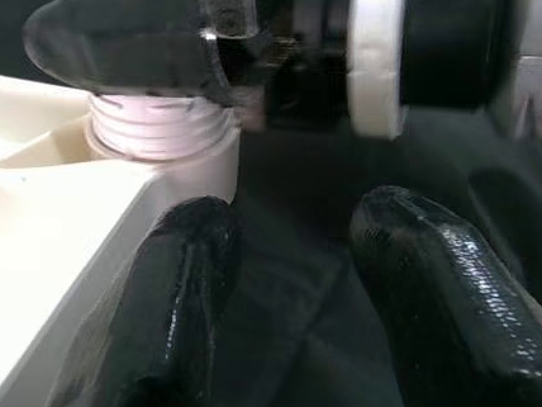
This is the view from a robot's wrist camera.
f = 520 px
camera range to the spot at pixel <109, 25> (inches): 4.2
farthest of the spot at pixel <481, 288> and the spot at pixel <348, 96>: spot at pixel <348, 96>
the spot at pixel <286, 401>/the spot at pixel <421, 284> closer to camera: spot at pixel <421, 284>
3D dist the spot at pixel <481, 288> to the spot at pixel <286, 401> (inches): 3.2
